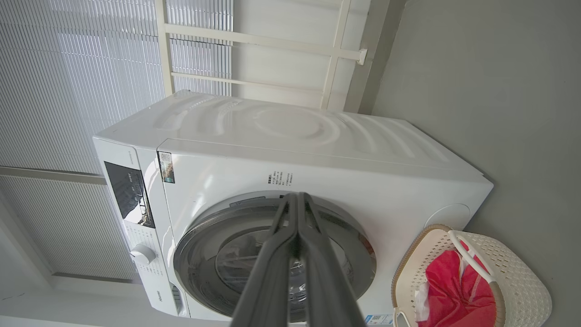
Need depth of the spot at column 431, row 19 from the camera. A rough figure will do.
Close to 74 cm.
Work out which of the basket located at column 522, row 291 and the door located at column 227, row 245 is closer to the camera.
That's the basket.
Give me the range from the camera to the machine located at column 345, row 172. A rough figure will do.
It's roughly 42 cm from the lens.
